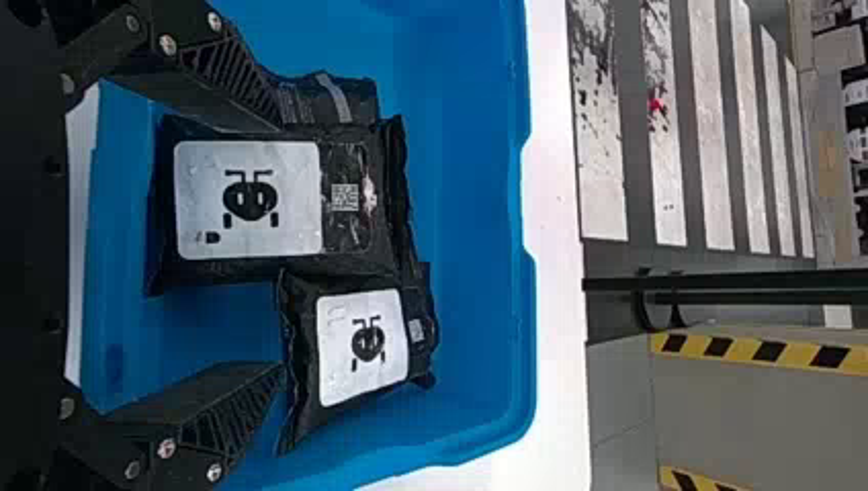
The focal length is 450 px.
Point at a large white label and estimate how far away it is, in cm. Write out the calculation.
Position in the image: (248, 207)
Opposite edges: (248, 142), (248, 256)
Size in the image = 256 - 142 = 114 px
Real size ≈ 5.1 cm
Distance from the camera = focal length · real size / size in the image = 450 · 5.1 / 114 = 20.1 cm
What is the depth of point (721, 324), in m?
2.564
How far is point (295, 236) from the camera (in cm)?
20.6
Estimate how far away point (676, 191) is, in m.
2.549
